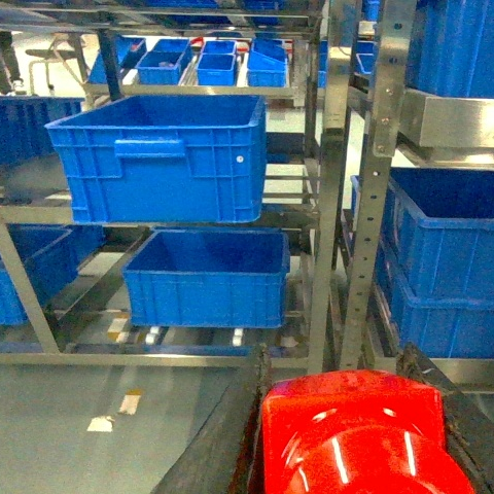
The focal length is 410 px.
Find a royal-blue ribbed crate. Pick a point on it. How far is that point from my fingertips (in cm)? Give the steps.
Where the fingertips would meet: at (331, 350), depth ≈ 10.1 cm
Royal-blue ribbed crate: at (197, 277), depth ≈ 103.7 cm
Forward = object depth - fingertip depth = 103.7 - 10.1 = 93.6 cm
Right of the fingertips ≈ -25.2 cm
Down from the fingertips ≈ 2.8 cm
Distance = sqrt(forward^2 + right^2 + down^2) = sqrt(93.6^2 + (-25.2)^2 + 2.8^2) = 97.0 cm
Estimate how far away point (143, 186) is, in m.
0.664
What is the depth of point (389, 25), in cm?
63.6
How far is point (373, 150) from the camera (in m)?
0.746
